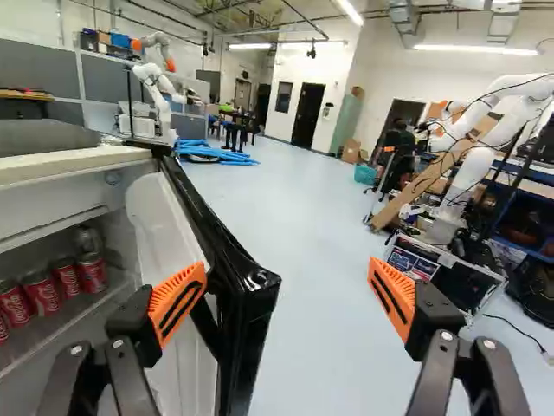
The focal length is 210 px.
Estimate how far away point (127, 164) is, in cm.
41.5
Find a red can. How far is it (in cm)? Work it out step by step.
Position in the image: (91, 262)
Opposite edges: (89, 253), (95, 292)
Size in the image = sqrt((95 - 89)**2 + (292 - 253)**2) = 39 px
Real size ~ 10.6 cm
Distance = focal length * real size / size in the image = 210 * 10.6 / 39 = 57.1 cm
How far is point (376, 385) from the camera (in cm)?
88.0
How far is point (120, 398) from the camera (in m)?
0.08
